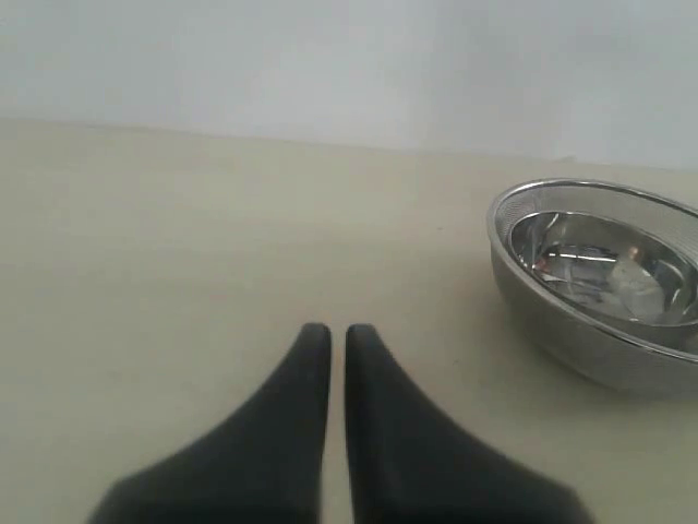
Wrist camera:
Please determine whether the spot at [135, 218] is closer to the camera than the spot at [622, 403].
Options: Yes | No
=> No
how far is the spot at [400, 159] from the spot at [135, 218] in real life
Options: 316 mm | 164 mm
=> 316 mm
how far away is the spot at [203, 219] from the spot at [587, 161]
Options: 253 mm | 985 mm | 1943 mm | 500 mm
=> 500 mm
Checking: how far is the spot at [203, 219] from my camera right now?
Options: 847 mm | 487 mm
=> 487 mm
